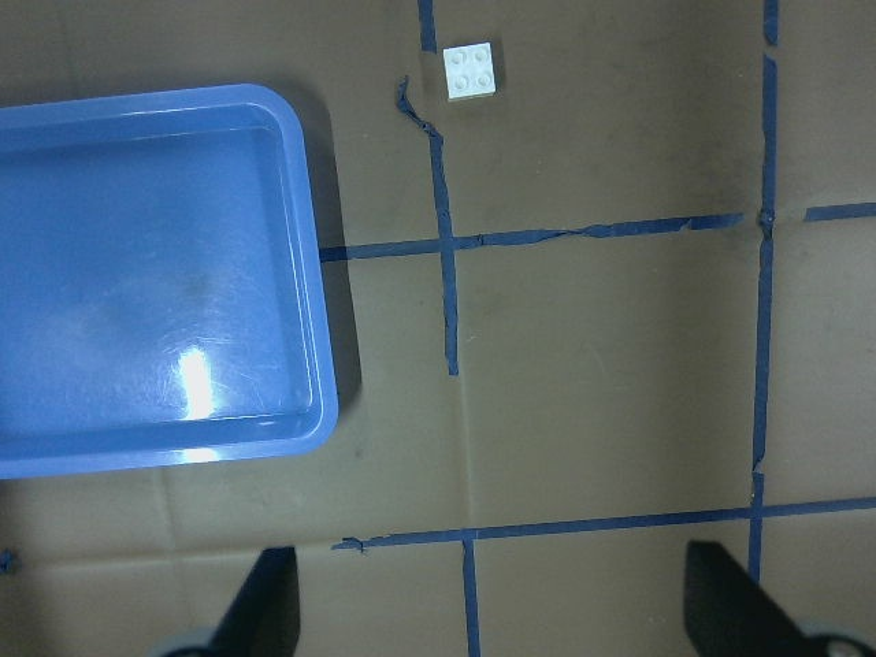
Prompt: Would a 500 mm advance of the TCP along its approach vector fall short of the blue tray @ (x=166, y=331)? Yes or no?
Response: no

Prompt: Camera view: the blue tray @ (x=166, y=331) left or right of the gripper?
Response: left

